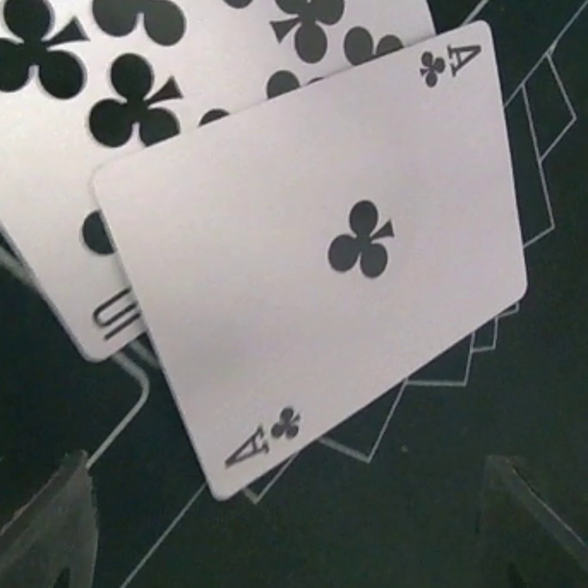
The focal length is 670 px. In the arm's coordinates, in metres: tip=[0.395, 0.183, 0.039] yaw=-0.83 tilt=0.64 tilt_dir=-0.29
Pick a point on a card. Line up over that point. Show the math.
Card: at (323, 239)
Going straight down, the gripper lands at: (215, 438)
Offset right in the picture ≈ 0.022 m
Offset up in the picture ≈ 0.033 m
Picture right, in the arm's axes = (cos(yaw), sin(yaw)) = (cos(-0.83), sin(-0.83)) = (0.675, -0.738)
Picture up, in the arm's axes = (-sin(yaw), cos(yaw)) = (0.738, 0.675)
Move = offset right × picture right + offset up × picture up = 0.022 × (0.675, -0.738) + 0.033 × (0.738, 0.675) = (0.039, 0.006) m
Target = tip + move = (0.395, 0.183) + (0.039, 0.006) = (0.434, 0.189) m
Length of the move = √(0.039² + 0.006²) = 0.039 m
Lined up before moving (within 0.02 m)? 0.039 ≥ 0.02, so no
